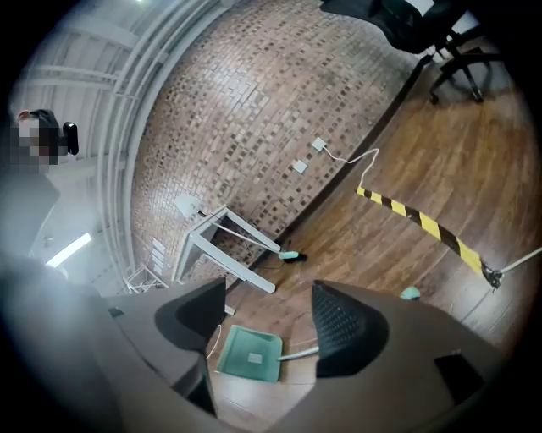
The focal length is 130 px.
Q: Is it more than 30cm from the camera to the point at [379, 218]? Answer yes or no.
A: Yes
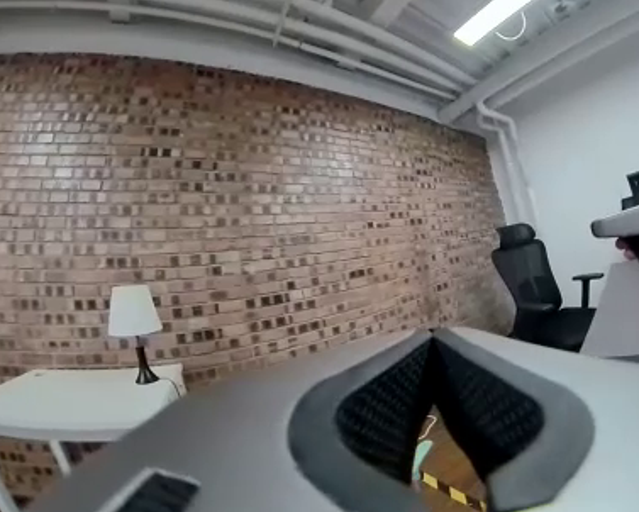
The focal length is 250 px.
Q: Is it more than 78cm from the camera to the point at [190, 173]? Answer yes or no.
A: Yes
